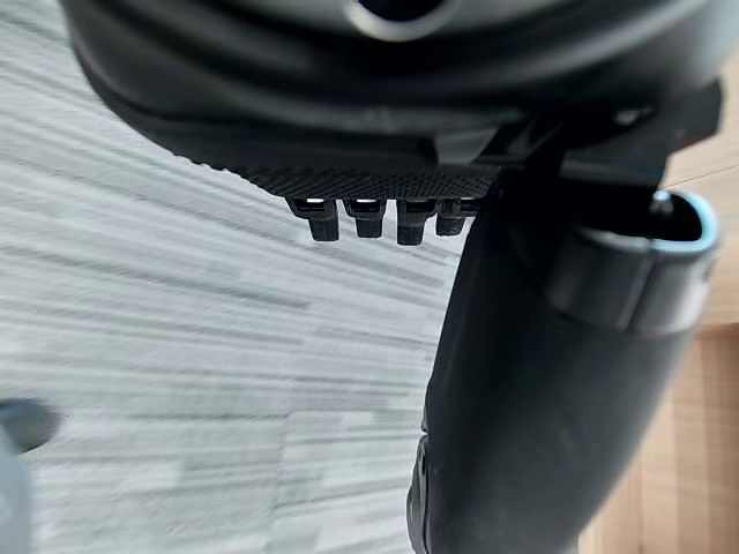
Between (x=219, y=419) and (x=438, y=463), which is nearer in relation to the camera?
(x=438, y=463)

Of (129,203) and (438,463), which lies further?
(129,203)

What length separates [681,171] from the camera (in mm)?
1084

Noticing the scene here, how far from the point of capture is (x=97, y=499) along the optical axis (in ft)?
1.577

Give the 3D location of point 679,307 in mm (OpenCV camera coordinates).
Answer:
(37, 2, 43)

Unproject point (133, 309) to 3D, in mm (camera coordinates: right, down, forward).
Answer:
(-382, 24, 524)

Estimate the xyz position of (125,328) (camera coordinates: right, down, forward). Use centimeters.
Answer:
(-38.8, 5.1, 51.6)

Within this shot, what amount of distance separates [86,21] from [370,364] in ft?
2.501

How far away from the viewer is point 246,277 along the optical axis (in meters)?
0.627

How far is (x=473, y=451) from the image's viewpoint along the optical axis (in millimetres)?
58

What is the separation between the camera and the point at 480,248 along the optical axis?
0.174ft

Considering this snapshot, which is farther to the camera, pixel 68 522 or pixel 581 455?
pixel 68 522

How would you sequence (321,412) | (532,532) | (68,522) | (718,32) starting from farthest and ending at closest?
(321,412) → (68,522) → (532,532) → (718,32)

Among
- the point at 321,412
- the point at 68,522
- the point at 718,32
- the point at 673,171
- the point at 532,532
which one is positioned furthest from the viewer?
the point at 673,171

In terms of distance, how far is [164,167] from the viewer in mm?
565

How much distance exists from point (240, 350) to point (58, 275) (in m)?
0.270

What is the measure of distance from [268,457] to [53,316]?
39.3 cm

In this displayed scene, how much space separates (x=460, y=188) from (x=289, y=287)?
0.641 meters

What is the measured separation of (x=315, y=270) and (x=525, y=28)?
0.693m

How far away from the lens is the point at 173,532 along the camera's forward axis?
0.533m

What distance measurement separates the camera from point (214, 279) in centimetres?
59.4

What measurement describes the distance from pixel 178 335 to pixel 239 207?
0.246 m

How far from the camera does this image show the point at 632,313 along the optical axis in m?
0.043
